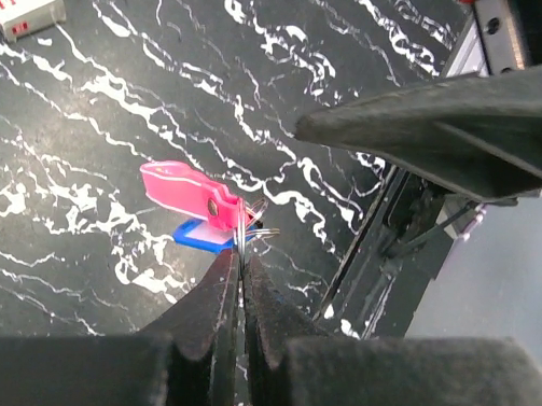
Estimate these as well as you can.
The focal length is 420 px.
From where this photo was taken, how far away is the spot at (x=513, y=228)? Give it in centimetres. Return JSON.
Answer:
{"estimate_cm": 63.6}
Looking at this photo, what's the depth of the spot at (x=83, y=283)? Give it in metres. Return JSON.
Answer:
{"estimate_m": 0.364}
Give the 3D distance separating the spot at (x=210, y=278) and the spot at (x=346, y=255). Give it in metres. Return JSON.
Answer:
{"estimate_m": 0.402}
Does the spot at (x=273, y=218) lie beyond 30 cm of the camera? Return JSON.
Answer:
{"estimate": true}
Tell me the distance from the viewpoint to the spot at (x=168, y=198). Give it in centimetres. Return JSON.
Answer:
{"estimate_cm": 18.4}
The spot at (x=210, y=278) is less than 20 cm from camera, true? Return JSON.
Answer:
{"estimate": true}
